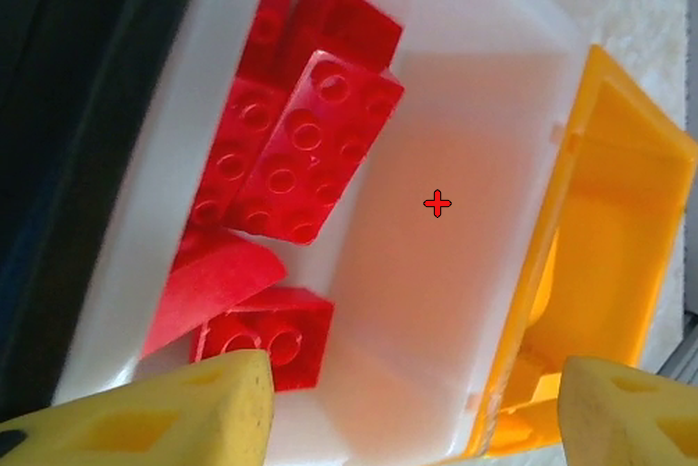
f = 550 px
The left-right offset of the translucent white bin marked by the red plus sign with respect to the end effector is 0.3 inches to the right.
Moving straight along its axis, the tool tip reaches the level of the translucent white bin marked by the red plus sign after 4.0 inches.
